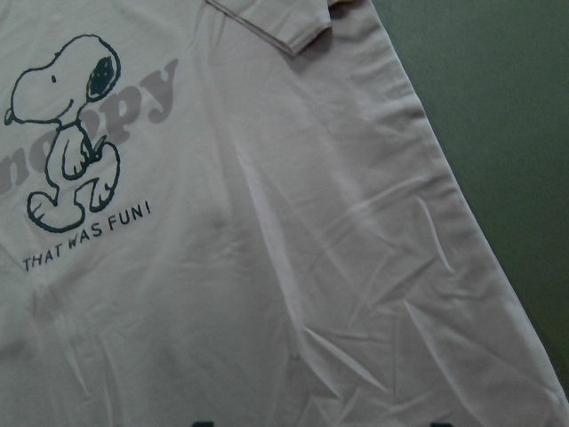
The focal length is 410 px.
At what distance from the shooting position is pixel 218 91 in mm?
288

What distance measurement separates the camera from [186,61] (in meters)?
0.304

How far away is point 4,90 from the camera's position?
36.6cm

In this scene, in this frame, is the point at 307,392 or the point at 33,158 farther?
the point at 33,158

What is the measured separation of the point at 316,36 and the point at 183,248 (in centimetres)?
16.4

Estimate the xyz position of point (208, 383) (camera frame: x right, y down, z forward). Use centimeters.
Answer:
(-4.4, 9.8, 23.4)

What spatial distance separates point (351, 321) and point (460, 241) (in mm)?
71

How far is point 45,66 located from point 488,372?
40.0cm

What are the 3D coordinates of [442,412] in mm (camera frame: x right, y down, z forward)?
(75, 95, 196)

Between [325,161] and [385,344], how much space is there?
0.357 ft

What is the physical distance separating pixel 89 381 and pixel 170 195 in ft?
0.418

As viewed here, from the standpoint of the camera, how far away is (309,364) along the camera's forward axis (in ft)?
0.723

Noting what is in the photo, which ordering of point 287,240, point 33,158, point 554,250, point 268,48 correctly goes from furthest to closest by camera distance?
point 33,158, point 268,48, point 287,240, point 554,250

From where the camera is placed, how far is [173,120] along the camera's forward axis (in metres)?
0.294

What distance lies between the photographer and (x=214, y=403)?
0.230 metres

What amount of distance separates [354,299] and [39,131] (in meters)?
0.288

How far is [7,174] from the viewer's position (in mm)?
336

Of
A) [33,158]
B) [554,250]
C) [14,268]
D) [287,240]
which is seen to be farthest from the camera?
[33,158]

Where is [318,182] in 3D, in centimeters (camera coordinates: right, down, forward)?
(2.0, -1.8, 24.6)

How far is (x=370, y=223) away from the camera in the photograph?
0.755 ft

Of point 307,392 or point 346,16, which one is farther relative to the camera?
point 346,16

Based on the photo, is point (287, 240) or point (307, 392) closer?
point (307, 392)

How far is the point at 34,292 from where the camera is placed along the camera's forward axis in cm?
29.2
